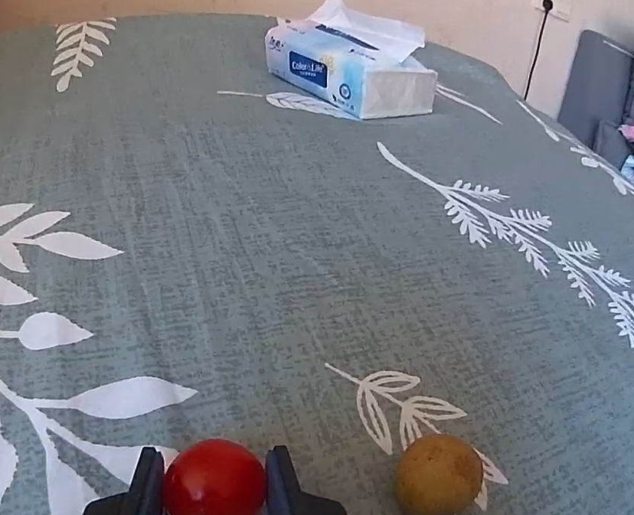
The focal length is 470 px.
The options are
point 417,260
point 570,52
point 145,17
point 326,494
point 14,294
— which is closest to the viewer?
point 326,494

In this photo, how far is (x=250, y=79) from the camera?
386 mm

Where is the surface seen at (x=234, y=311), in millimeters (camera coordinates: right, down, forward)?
(-32, 21, 181)

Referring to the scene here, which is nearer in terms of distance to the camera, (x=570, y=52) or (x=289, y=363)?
(x=289, y=363)

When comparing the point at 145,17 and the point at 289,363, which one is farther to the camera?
the point at 145,17

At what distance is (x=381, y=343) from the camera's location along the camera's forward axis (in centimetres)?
18.3

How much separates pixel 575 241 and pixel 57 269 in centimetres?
31.3

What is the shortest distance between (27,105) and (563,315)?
385 millimetres

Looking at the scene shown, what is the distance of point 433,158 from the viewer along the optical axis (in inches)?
12.87

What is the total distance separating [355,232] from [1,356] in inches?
6.76

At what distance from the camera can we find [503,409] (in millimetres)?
169

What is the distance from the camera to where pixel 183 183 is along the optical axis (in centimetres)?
24.4

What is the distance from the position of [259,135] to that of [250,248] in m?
0.116

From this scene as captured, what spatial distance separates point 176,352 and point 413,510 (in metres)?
0.097

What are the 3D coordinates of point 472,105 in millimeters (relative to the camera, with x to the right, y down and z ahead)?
(165, -161, 457)

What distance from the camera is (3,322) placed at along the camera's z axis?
15.1 cm

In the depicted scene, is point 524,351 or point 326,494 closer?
point 326,494

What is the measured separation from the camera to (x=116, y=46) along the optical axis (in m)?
0.400

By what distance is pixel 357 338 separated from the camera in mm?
183

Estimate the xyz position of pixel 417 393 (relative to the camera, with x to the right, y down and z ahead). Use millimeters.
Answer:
(38, 48, 167)

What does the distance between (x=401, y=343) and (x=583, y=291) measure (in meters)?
0.142

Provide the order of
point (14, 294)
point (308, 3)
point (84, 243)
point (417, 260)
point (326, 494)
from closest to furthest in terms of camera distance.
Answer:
1. point (326, 494)
2. point (14, 294)
3. point (84, 243)
4. point (417, 260)
5. point (308, 3)

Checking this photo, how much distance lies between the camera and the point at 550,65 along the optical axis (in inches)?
54.29
